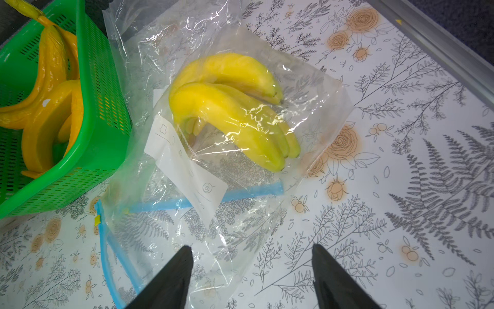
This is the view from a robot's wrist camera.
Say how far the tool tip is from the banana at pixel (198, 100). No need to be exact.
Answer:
around 145 mm
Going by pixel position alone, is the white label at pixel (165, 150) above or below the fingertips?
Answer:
above
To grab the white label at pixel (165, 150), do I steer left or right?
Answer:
left
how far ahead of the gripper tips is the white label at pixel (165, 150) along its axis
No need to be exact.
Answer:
around 124 mm
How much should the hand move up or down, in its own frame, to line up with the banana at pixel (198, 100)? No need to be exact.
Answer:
up by 56 mm
